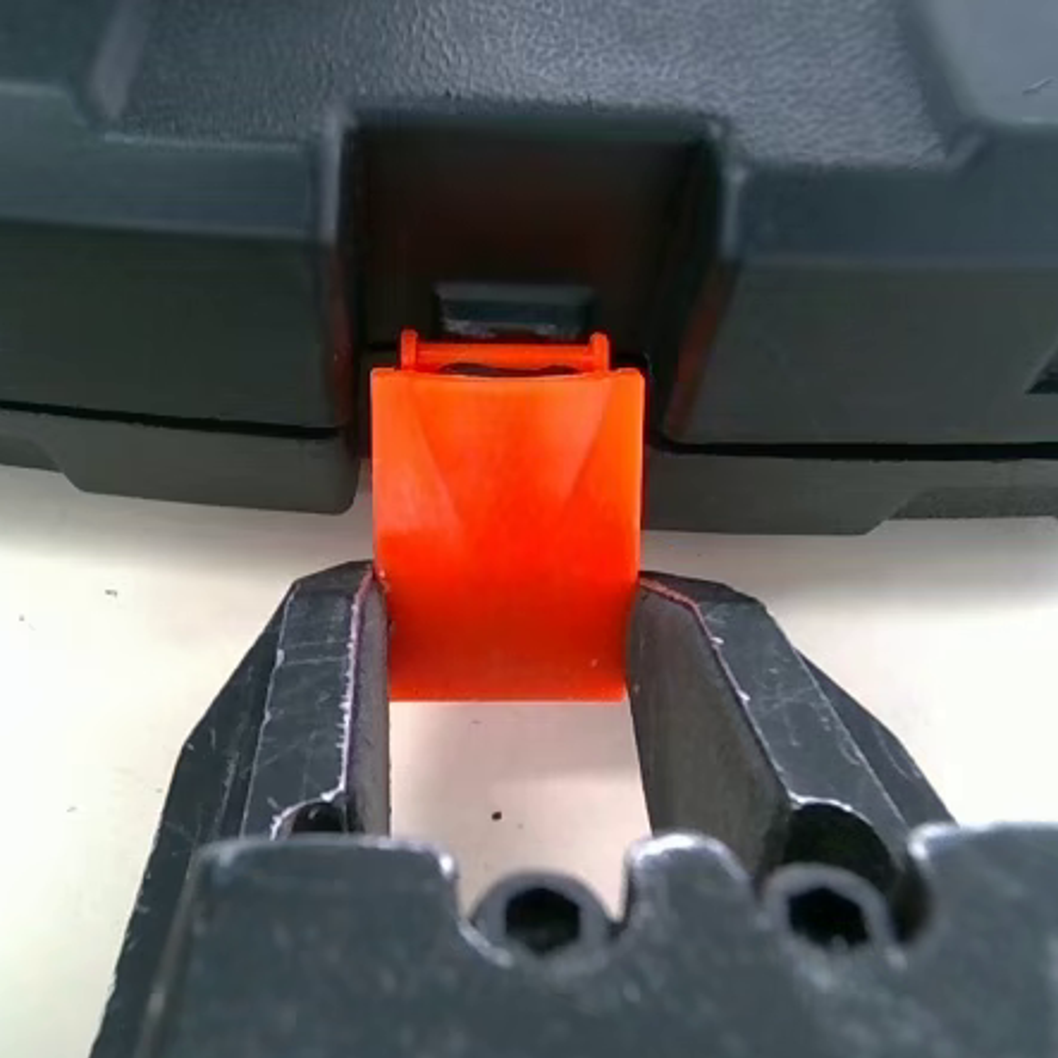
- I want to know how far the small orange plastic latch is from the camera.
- 96 mm
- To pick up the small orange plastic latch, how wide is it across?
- 28 mm
